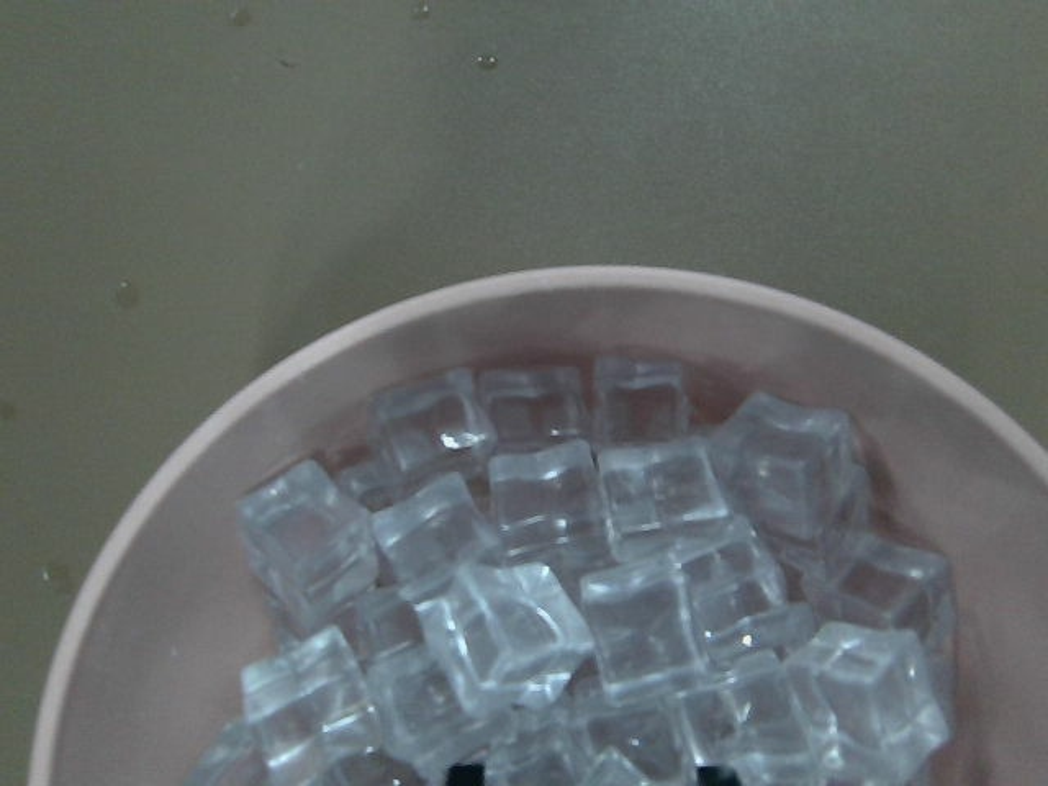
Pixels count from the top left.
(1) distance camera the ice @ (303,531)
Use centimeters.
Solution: 16 centimeters.
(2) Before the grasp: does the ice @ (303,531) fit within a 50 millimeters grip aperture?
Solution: Yes.
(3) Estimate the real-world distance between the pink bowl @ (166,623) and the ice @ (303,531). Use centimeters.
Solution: 3 centimeters.
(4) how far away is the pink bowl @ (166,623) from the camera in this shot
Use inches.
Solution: 6 inches.
